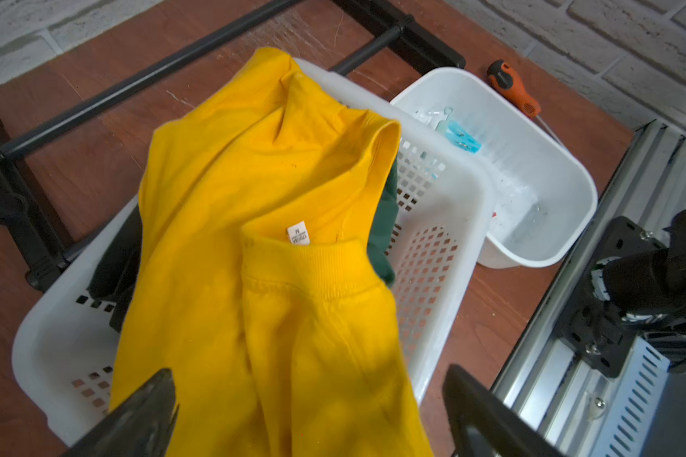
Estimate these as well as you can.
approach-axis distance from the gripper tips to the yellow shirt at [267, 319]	4 centimetres
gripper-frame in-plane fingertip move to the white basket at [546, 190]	31 centimetres right / 4 centimetres down
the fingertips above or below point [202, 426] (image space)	above
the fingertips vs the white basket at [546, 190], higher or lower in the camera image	lower
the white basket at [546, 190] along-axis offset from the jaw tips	28 centimetres
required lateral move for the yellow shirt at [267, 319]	left
